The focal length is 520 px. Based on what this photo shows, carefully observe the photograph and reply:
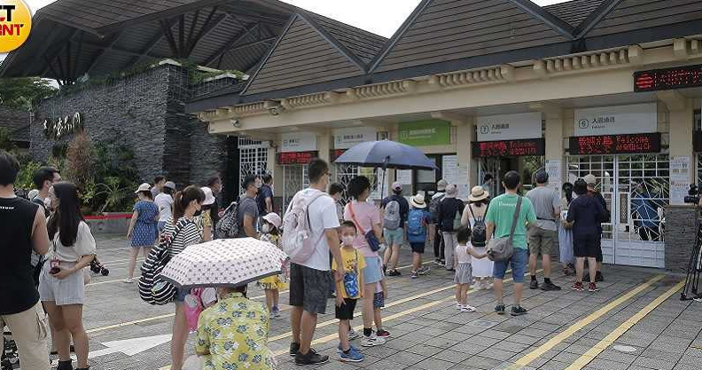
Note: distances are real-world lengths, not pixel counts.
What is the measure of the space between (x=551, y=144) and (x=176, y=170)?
13.7 m

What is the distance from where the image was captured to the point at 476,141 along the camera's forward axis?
41.6ft

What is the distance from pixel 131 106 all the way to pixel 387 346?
61.4ft

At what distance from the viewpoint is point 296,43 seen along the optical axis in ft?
54.9

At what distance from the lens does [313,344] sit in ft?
17.7

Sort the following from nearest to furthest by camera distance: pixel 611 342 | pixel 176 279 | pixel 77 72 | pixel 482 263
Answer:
pixel 176 279, pixel 611 342, pixel 482 263, pixel 77 72

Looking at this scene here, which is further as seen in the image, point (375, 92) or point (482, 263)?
point (375, 92)

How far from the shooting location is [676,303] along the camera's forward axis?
7.29 metres

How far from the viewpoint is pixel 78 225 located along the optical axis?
4.17 meters

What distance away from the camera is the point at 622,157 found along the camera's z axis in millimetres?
10816

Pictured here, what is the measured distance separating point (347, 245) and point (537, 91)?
23.4 feet

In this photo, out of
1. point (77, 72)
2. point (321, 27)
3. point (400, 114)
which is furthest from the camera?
point (77, 72)

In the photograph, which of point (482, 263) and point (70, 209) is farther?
point (482, 263)

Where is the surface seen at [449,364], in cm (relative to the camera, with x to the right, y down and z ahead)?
(92, 166, 481)

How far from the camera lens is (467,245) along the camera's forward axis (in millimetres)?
7009

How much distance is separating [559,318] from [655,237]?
5.32 m

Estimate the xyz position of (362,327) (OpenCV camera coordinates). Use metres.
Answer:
(0.14, 1.63, 5.88)

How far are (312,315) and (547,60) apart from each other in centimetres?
777

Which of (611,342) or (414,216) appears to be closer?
(611,342)

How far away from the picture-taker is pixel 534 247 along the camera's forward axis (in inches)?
328

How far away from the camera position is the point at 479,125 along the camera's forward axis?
12.6 meters

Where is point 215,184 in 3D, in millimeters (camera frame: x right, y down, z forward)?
(-2231, -15, 8482)

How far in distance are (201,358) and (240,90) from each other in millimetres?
14893
